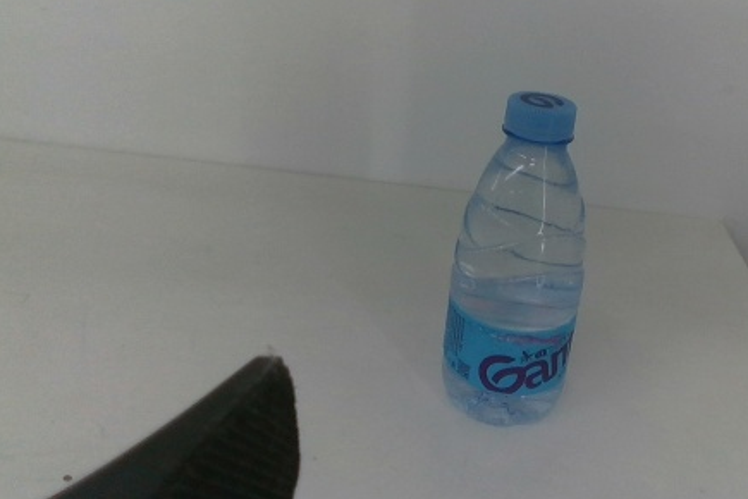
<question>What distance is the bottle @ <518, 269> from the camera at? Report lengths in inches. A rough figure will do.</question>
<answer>Close to 14 in.</answer>
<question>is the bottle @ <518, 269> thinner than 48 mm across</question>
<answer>No.</answer>
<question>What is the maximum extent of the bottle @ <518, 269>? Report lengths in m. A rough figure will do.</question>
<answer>0.16 m or so.</answer>
